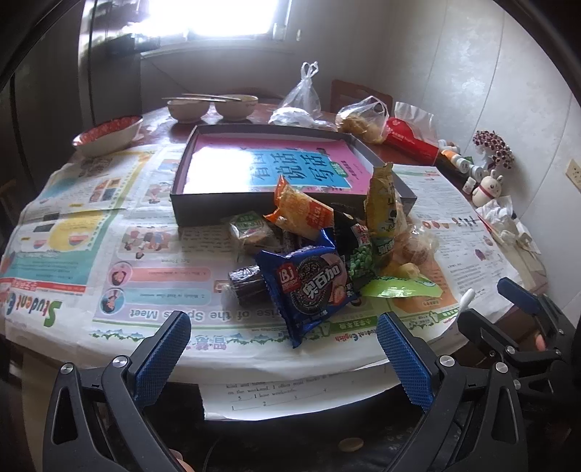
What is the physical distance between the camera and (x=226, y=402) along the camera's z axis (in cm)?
12.3

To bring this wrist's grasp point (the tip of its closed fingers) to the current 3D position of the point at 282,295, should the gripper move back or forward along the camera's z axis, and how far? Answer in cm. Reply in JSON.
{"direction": "forward", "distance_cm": 2.4}

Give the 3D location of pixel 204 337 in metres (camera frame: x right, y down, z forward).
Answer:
(-0.058, 0.063, 0.144)

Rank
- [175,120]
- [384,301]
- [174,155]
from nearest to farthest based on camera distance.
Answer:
[384,301] → [174,155] → [175,120]

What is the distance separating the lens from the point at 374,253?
0.20 meters

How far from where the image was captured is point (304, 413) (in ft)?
0.41

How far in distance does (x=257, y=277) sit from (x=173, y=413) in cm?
12.0

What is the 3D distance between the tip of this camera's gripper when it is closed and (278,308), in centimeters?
2.3

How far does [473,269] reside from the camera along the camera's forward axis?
0.25 meters

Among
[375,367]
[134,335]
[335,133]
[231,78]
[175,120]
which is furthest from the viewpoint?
[231,78]

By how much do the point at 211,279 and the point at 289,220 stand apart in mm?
82

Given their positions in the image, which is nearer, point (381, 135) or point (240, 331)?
point (240, 331)

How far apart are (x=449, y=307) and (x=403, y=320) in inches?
2.86

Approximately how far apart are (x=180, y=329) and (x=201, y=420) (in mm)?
77

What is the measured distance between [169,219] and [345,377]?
0.23 metres

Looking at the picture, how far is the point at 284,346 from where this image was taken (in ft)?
0.49

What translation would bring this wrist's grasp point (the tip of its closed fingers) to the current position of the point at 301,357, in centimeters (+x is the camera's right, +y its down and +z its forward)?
(1.2, 4.2, 1.5)

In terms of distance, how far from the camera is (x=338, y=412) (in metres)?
0.13

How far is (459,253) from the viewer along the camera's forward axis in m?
0.27

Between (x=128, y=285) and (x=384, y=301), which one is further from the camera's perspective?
(x=384, y=301)

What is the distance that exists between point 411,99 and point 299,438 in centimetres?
145.3

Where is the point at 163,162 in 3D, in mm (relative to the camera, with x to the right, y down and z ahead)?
(-194, -137, 301)

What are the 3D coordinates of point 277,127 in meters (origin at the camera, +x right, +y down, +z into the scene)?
(-0.015, -0.223, 0.371)

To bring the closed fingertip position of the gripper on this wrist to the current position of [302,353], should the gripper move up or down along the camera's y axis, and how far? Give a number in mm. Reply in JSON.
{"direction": "down", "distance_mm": 40}

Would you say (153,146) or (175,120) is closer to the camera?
(153,146)

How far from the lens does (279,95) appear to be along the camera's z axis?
3.661 ft

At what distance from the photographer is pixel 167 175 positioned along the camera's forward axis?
10.87 inches
